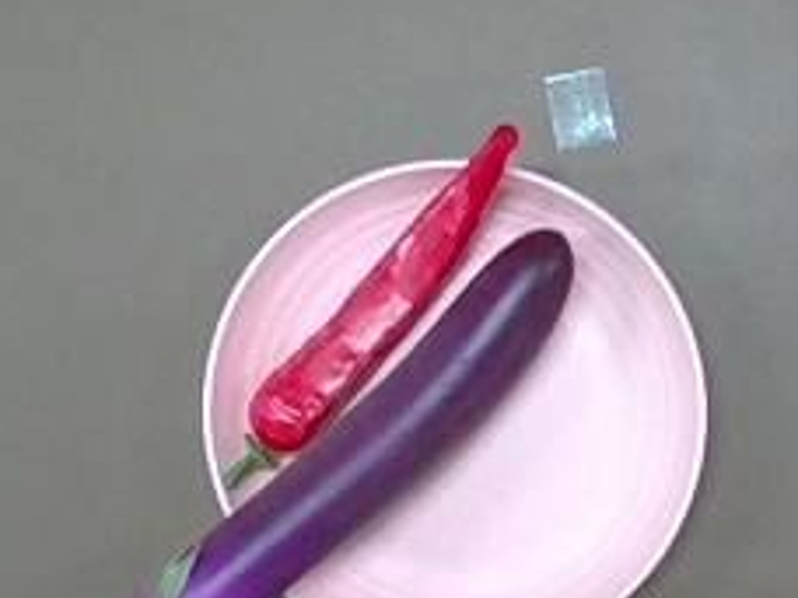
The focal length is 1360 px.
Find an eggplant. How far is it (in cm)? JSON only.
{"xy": [453, 379], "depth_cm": 50.2}
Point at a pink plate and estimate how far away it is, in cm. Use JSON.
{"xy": [554, 512], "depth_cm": 54.6}
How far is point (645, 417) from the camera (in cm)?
53.8
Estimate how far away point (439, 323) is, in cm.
51.4
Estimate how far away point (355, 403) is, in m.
0.540
